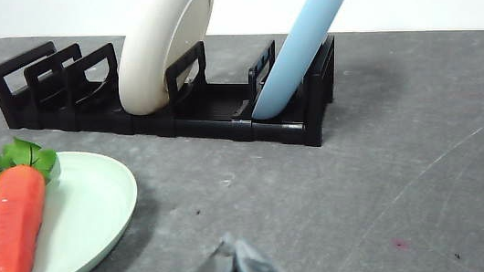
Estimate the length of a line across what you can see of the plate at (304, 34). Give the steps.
Physical size ≈ 2.8 cm
Opposite edges: (292, 28), (321, 42)
Size in the image = √((321 − 292)² + (42 − 28)²) = 32 px
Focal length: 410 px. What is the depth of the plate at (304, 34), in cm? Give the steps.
Distance from the camera = focal length × physical size ÷ size in the image = 410 × 2.8 ÷ 32 = 35.9 cm
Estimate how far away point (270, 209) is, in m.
0.340
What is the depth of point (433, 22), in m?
0.674
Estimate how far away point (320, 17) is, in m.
0.340
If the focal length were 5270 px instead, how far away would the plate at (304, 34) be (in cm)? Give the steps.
Distance from the camera = focal length × physical size ÷ size in the image = 5270 × 2.8 ÷ 32 = 461.1 cm
